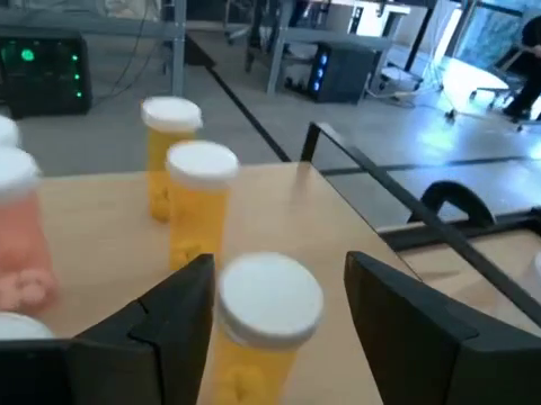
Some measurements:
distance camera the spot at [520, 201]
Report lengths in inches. Roughly 98.7 in
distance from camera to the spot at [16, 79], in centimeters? Roughly 203.8 cm
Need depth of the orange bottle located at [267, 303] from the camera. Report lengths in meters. Roughly 0.087 m
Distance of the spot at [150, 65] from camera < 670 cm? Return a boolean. True
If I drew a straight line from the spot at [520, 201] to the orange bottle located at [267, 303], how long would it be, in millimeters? Roughly 2927 mm
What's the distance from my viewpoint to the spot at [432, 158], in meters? Roughly 2.787 m
